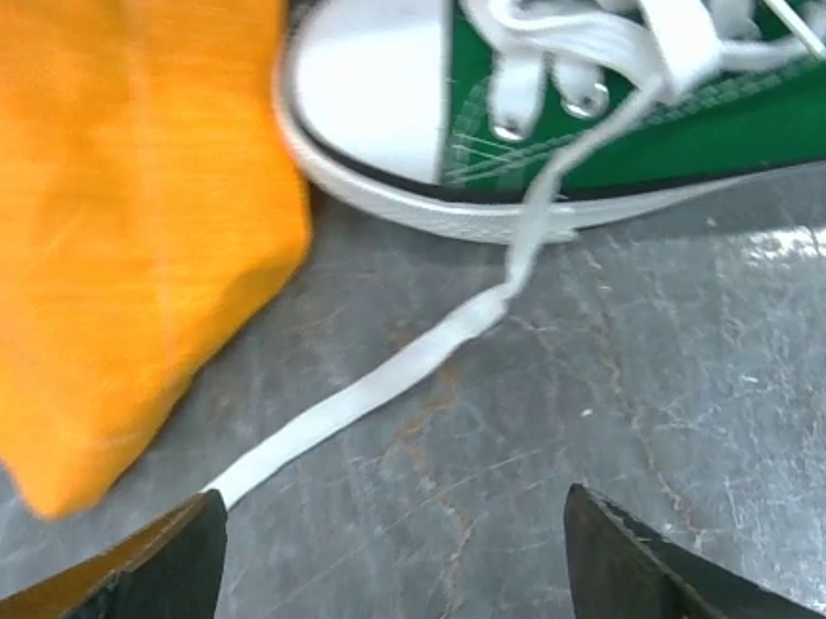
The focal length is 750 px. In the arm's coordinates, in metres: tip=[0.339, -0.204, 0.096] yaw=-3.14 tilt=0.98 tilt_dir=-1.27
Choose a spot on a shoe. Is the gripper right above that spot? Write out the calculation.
Shoe: pixel (440, 73)
Going straight down, the gripper lands at: (511, 486)
Gap right in the image ≈ -0.005 m
Gap up in the image ≈ 0.108 m
Image right, in the arm's axes = (cos(yaw), sin(yaw)) = (cos(-3.14), sin(-3.14)) = (-1.000, -0.002)
Image up, in the arm's axes = (-sin(yaw), cos(yaw)) = (0.002, -1.000)
Move = gap right × image right + gap up × image up = -0.005 × (-1.000, -0.002) + 0.108 × (0.002, -1.000) = (0.005, -0.108) m
Goal = tip + move = (0.339, -0.204) + (0.005, -0.108) = (0.344, -0.312) m
Length of the move = √(0.005² + (-0.108)²) = 0.108 m
Lined up (within 0.02 m)? 0.108 ≥ 0.02, so no
